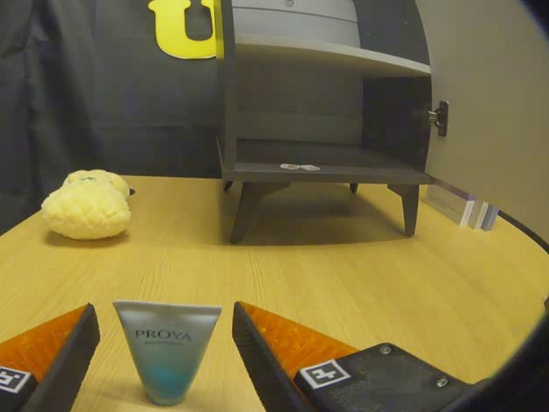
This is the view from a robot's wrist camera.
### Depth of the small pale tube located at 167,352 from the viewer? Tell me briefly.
Maybe 12.2 centimetres.

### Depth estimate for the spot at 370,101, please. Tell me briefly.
Looks like 59.5 centimetres.

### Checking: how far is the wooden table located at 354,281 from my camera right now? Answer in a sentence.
I'd estimate 35.4 centimetres.

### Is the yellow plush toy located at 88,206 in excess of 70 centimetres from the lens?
No

